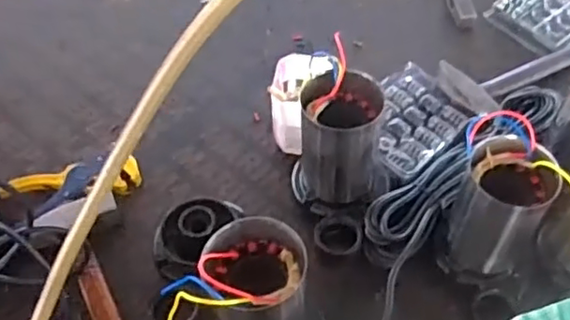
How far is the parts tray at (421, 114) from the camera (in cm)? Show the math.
Endpoints: (394, 181), (466, 109)
Real size: about 14.0 cm
Apparent size = sqrt((466 - 394)^2 + (181 - 109)^2) = 102 px
Focal length: about 610 px
Depth = focal length * real size / apparent size = 610 * 14.0 / 102 = 83.7 cm
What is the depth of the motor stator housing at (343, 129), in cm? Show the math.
Endpoints: (331, 70), (335, 204)
Real size: about 15.7 cm
Apparent size = sqrt((335 - 331)^2 + (204 - 70)^2) = 134 px
Depth = focal length * real size / apparent size = 610 * 15.7 / 134 = 71.5 cm
